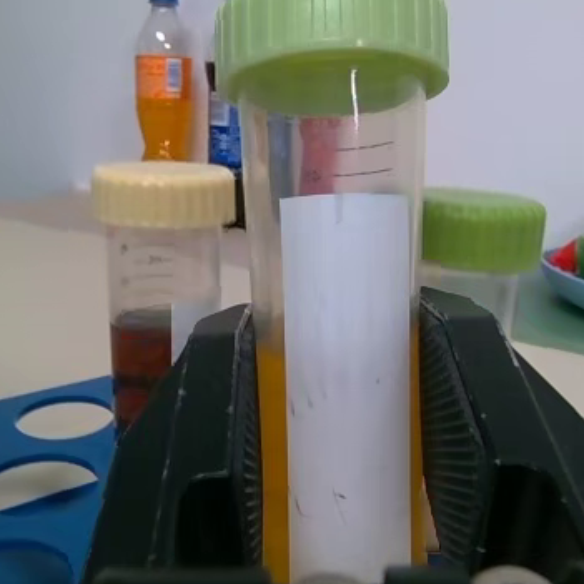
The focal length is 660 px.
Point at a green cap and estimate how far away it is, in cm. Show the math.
Position in the image: (293, 34)
Endpoints: (215, 39), (446, 39)
Apparent size = 446 - 215 = 231 px
Physical size: about 3.0 cm
Depth = focal length * physical size / apparent size = 660 * 3.0 / 231 = 8.6 cm
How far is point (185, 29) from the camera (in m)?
0.74
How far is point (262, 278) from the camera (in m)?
0.09
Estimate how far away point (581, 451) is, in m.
0.07
